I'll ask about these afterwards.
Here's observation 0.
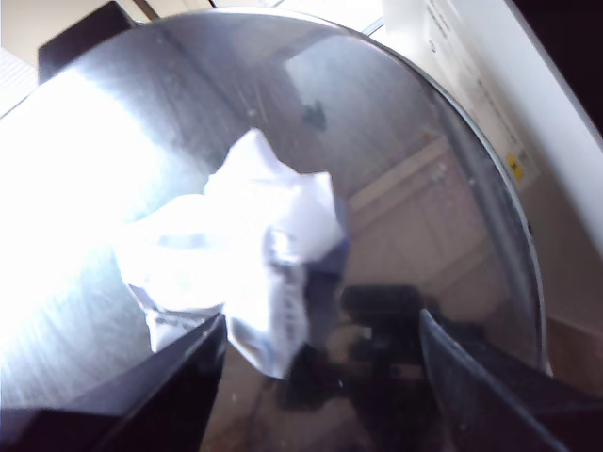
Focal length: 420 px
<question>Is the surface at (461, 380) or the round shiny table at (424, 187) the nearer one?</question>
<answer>the surface at (461, 380)</answer>
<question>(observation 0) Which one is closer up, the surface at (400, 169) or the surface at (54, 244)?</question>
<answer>the surface at (400, 169)</answer>
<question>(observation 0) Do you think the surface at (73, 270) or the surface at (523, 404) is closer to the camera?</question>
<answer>the surface at (523, 404)</answer>
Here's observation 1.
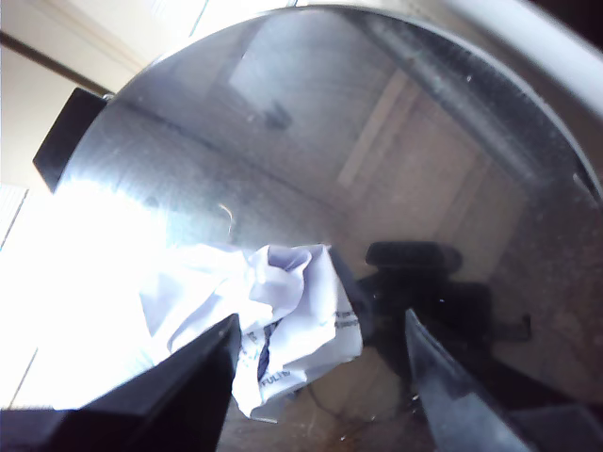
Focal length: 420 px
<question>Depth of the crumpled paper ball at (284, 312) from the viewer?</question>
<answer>5.8 in</answer>
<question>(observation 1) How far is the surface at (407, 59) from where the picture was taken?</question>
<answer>7.6 in</answer>
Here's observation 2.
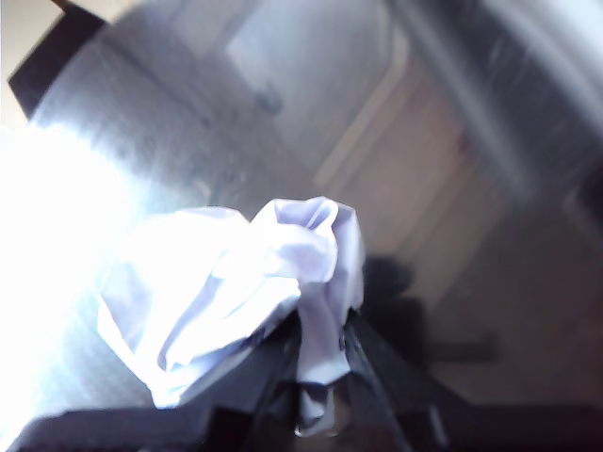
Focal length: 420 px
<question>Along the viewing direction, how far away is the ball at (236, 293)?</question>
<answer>4.1 in</answer>
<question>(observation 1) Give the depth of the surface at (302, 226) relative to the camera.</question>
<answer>7.9 in</answer>
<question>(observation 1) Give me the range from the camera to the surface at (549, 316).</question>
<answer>6.8 in</answer>
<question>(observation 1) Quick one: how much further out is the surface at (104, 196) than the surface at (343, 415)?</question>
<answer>1.6 in</answer>
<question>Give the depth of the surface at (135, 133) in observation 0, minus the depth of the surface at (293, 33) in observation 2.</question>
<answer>1.4 in</answer>
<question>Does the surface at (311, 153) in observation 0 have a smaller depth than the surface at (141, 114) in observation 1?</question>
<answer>yes</answer>
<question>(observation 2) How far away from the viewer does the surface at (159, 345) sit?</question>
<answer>4.2 in</answer>
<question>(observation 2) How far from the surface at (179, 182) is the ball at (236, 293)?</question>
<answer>3.7 in</answer>
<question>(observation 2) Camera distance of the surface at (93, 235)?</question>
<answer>7.3 in</answer>
